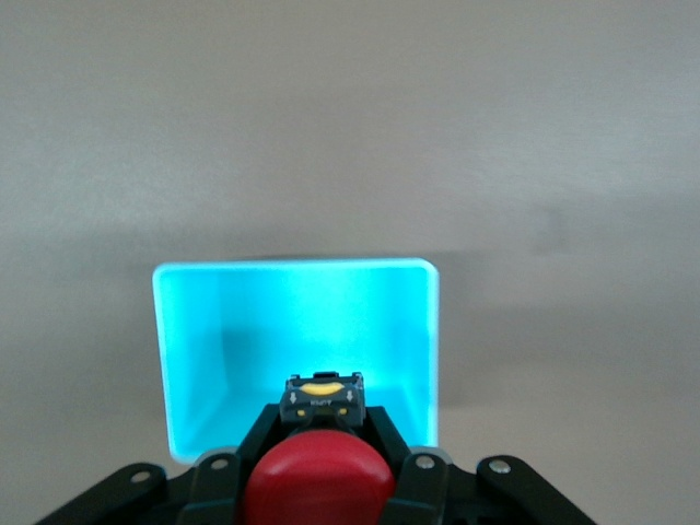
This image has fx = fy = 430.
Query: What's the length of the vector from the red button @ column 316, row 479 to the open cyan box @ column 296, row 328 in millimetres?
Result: 183 mm
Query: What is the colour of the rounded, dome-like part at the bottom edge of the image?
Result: Red
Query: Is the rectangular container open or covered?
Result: The container is open.
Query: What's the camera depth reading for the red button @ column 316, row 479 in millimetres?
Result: 104 mm
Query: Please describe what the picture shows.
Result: The picture shows a bright cyan rectangular container on a plain grey surface, partly hidden by black gripper parts and a red rounded part in the foreground.
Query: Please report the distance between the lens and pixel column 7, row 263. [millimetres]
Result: 281 mm
